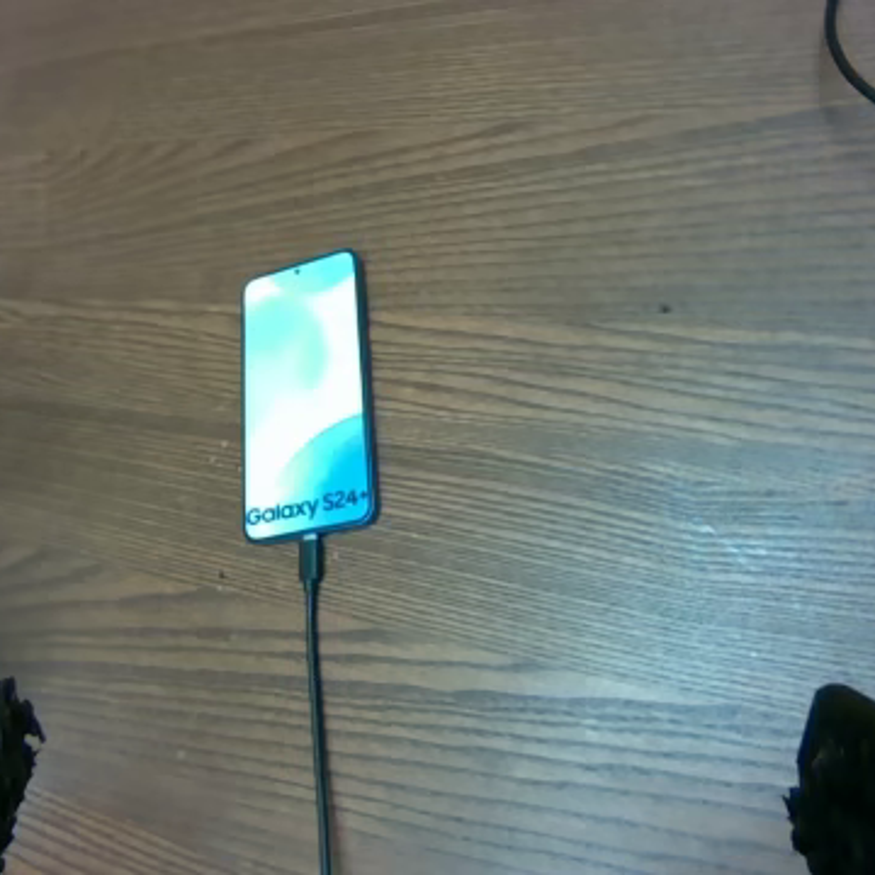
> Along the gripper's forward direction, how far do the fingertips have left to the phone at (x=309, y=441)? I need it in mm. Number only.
302
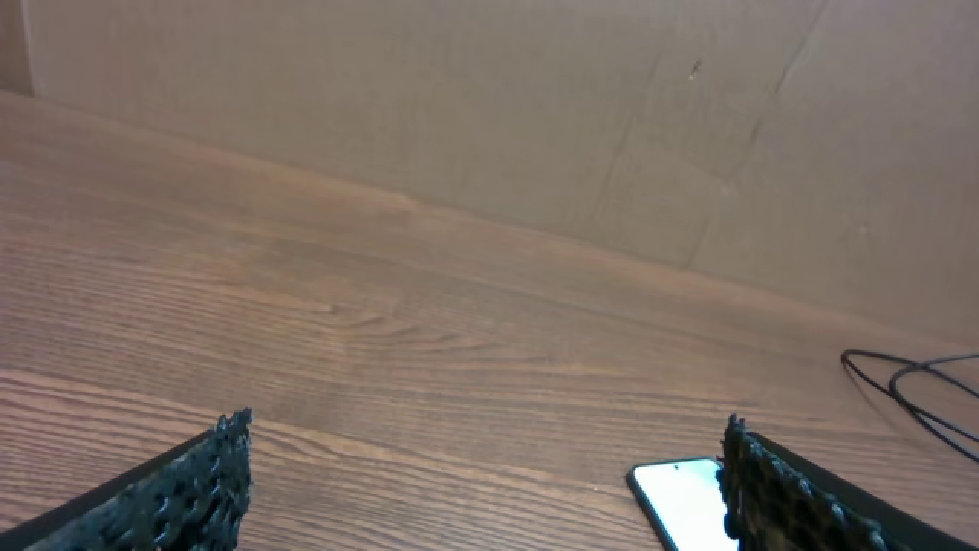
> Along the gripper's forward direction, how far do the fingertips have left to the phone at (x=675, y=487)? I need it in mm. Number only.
156
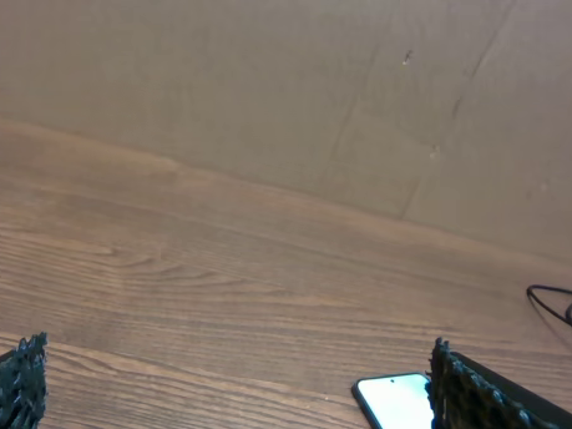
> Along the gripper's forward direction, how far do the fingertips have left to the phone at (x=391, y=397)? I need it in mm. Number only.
156
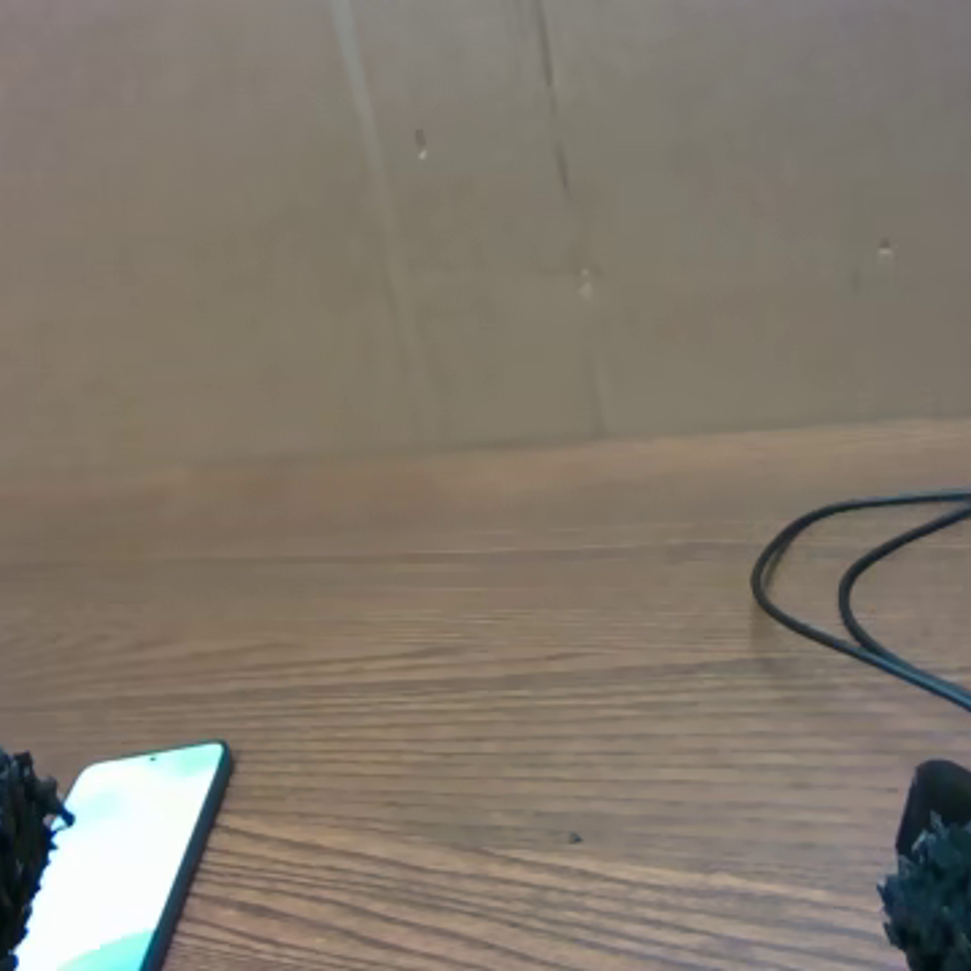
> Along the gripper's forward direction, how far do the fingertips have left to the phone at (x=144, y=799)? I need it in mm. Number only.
216
